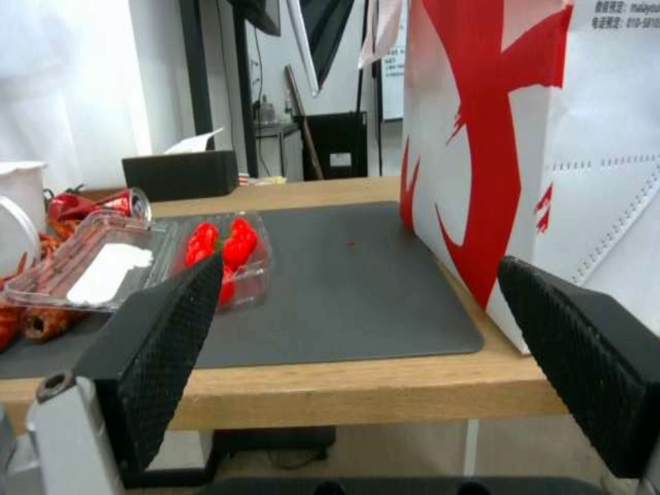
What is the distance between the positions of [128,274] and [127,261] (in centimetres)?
3.1

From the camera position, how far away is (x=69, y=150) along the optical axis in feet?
2.761

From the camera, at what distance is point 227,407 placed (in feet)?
0.716

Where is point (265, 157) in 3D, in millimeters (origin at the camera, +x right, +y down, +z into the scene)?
(-377, -386, 1876)

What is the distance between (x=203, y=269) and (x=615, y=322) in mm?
114

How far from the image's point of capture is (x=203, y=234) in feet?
1.343

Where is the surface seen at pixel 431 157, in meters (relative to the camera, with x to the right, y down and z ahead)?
(0.100, -0.070, 0.338)

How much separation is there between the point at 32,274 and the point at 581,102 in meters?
0.421

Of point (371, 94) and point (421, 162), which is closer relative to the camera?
point (421, 162)

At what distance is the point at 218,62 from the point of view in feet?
3.686

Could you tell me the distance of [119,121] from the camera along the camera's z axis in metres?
0.788

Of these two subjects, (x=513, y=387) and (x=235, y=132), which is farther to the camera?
(x=235, y=132)

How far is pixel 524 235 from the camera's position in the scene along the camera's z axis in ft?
0.706

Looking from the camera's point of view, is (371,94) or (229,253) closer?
(229,253)

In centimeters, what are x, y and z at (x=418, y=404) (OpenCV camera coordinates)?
(5.5, 7.5, 21.4)

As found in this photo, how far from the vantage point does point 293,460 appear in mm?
1184

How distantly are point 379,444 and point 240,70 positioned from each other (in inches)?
47.38

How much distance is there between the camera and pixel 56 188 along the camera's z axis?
34.11 inches

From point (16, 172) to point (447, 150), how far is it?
60.0cm

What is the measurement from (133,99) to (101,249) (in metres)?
0.550

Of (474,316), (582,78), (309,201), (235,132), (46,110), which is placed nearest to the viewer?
(582,78)

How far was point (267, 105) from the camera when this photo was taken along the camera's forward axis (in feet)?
6.393

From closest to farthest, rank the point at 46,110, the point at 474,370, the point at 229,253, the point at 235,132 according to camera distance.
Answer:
the point at 474,370, the point at 229,253, the point at 46,110, the point at 235,132
